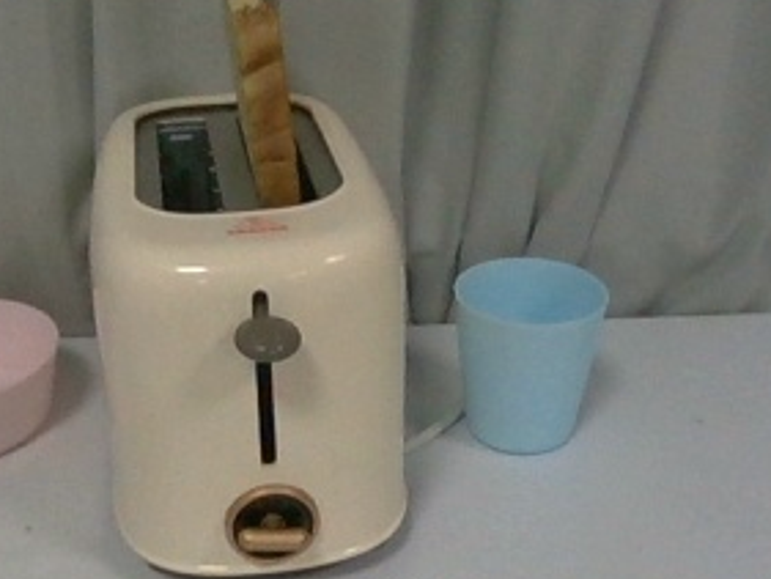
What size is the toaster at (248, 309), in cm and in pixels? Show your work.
Real size ≈ 18.3 cm
Edge pixels: (248, 160), (248, 574)
Size in pixels = 574 − 160 = 414 px
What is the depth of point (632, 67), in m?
0.575
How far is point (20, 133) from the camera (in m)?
0.582
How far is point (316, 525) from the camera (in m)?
0.454
